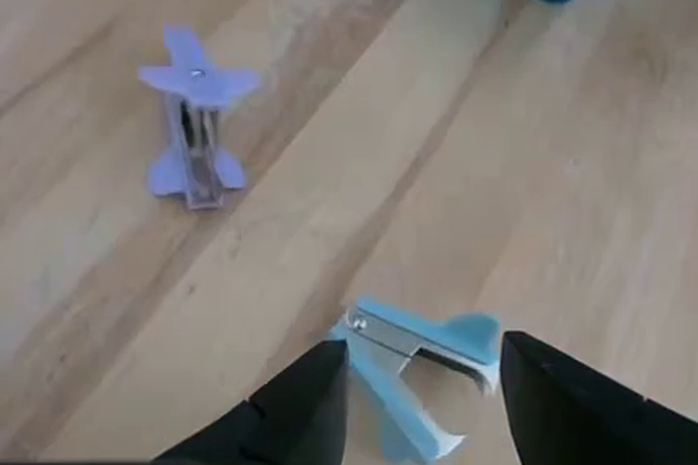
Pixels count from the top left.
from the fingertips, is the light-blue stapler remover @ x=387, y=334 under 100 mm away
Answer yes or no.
Yes
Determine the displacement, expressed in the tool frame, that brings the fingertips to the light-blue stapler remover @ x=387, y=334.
6 mm to the left / 27 mm down / 59 mm forward
